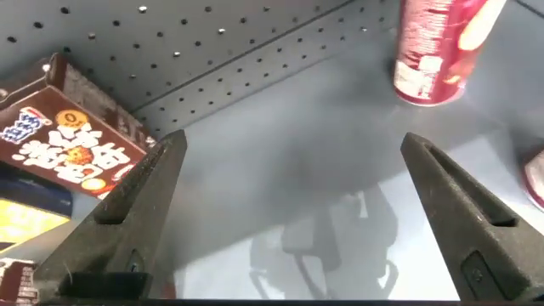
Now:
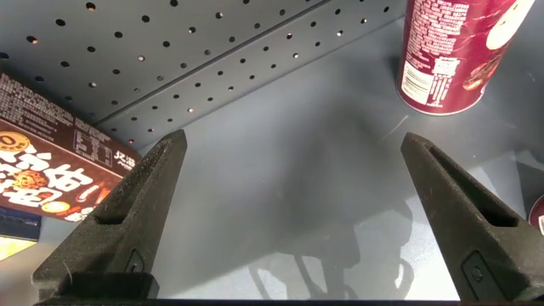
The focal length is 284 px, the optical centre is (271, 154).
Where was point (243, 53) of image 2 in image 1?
[260, 54]
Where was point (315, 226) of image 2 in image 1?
[323, 199]
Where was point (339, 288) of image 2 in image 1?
[344, 248]
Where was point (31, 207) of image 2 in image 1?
[73, 183]
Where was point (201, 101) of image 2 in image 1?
[221, 95]
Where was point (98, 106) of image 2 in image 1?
[134, 97]
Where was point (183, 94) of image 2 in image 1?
[206, 88]
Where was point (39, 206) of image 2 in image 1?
[80, 183]
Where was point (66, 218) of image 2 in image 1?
[99, 196]
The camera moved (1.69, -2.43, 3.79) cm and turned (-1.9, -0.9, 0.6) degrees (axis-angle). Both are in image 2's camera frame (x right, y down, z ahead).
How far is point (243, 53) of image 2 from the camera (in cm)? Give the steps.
Same point in image 1: (260, 54)
Lens distortion: small
Corrected for the turn = (260, 54) rotated by (1.9, 0.9, -0.6) degrees = (263, 43)
Disparity in x = 263 − 243 = 20 px
Pixels from centre = 263 − 271 = -8 px
Depth = (focal length × move right − pixels from centre × move ahead) ÷ disparity = (284 × 1.69 − (-8) × 3.79) ÷ 20 = (479.96 − (-30.32)) ÷ 20 = 510.28 ÷ 20 = 25.5 cm
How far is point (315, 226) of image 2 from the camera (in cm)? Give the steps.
Same point in image 1: (323, 199)
Lens distortion: small
Corrected for the turn = (323, 199) rotated by (1.9, 0.9, -0.6) degrees = (328, 189)
Disparity in y = 189 − 226 = -37 px
Pixels from centre = 189 − 154 = 35 px
Depth = (focal length × move down − pixels from centre × move ahead) ÷ disparity = (284 × (-2.43) − 35 × 3.79) ÷ (-37) = (-690.12 − 132.65) ÷ (-37) = -822.77 ÷ (-37) = 22.2 cm
